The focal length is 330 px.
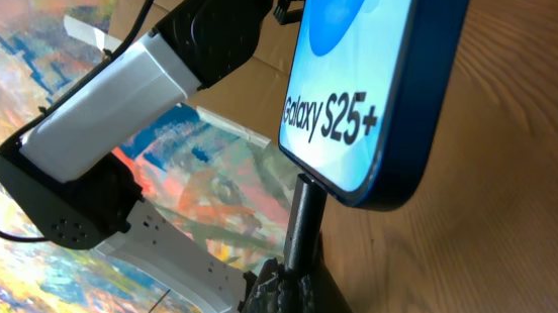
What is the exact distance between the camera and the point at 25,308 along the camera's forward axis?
1550 mm

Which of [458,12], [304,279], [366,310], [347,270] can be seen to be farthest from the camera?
[347,270]

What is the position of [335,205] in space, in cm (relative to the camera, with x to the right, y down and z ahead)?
(11.3, 9.8, 65.4)

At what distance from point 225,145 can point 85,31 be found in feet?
1.53

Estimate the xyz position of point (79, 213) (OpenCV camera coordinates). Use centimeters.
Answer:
(-19.1, 5.5, 31.4)

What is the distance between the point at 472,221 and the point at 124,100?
0.36 m

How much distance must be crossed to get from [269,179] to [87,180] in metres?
0.74

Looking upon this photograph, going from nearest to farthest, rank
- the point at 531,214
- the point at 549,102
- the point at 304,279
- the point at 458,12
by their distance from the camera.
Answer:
the point at 458,12, the point at 304,279, the point at 531,214, the point at 549,102

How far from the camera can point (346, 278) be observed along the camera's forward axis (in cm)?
51.4

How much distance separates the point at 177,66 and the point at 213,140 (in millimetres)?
755

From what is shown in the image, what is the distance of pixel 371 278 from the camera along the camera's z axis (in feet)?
1.51

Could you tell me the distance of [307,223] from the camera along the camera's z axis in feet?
0.26

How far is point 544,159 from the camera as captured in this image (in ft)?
1.00

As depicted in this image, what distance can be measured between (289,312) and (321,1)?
0.284 ft

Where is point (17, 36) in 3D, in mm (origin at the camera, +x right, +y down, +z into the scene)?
(-679, -312, 861)

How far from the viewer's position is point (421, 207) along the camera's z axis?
0.43 meters

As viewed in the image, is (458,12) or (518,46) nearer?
(458,12)

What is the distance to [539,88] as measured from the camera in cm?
34.4

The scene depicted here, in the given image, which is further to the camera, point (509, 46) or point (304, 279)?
point (509, 46)

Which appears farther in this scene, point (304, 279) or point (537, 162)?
point (537, 162)

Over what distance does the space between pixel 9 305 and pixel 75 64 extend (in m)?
1.36

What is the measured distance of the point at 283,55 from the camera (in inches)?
32.07

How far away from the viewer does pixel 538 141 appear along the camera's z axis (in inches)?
12.57
